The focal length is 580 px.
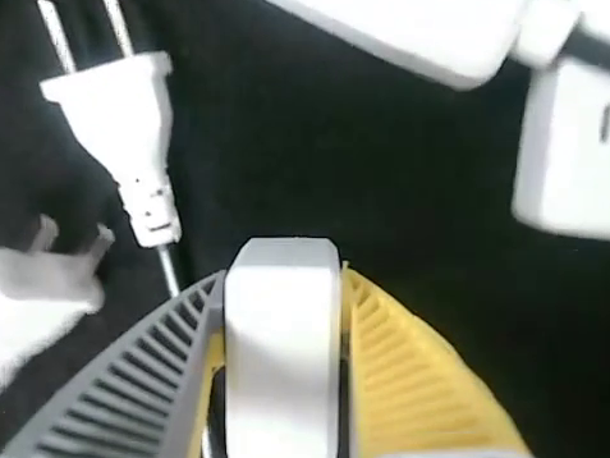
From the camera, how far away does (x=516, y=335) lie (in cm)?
13.6

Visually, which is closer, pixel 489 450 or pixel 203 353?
pixel 489 450

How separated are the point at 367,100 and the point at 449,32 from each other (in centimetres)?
2.8

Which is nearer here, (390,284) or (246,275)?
(246,275)

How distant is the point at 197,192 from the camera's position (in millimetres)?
132

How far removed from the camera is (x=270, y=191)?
13.1cm

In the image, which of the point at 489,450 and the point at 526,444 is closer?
the point at 489,450

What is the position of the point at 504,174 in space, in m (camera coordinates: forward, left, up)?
(0.128, -0.043, 0.012)

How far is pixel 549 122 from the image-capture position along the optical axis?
10.8cm

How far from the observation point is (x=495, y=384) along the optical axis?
139mm

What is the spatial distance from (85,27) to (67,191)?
3.7 centimetres

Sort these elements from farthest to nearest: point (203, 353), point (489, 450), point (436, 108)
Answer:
1. point (436, 108)
2. point (203, 353)
3. point (489, 450)

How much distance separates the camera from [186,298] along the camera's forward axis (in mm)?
112

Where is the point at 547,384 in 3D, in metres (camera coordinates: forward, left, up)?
(0.138, -0.055, -0.035)

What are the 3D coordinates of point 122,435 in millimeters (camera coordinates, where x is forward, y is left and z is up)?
(81, 25, -29)

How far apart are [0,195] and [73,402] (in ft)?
0.227

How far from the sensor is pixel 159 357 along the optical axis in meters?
0.097

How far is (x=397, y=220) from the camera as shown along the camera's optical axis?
13.1 centimetres

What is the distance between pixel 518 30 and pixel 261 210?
0.209 ft

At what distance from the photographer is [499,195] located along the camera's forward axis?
0.129 meters

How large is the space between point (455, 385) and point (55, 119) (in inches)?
3.95

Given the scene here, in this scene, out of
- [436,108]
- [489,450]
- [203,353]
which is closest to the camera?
[489,450]

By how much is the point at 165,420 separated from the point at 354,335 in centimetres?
3.7
